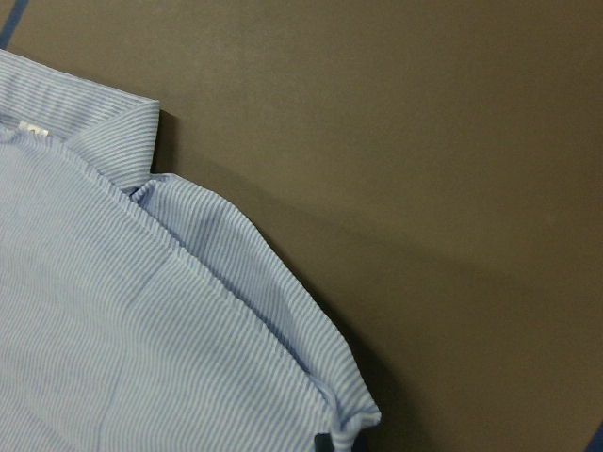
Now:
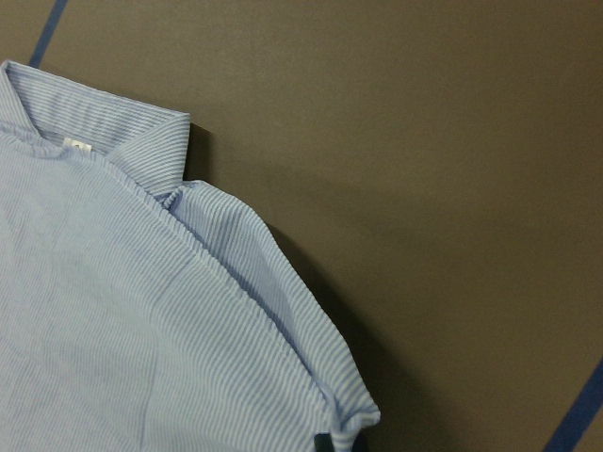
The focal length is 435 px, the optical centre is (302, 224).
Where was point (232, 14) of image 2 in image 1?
out of view
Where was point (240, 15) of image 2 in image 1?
out of view
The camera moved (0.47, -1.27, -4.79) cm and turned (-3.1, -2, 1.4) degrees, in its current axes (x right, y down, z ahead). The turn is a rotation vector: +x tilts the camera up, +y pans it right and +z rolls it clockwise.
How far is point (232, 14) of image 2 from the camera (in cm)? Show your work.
Same point in image 1: out of view, so can't triangulate
Estimated depth ≈ 26.1 cm
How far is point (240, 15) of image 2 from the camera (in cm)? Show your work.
Same point in image 1: out of view, so can't triangulate
Estimated depth ≈ 25.9 cm
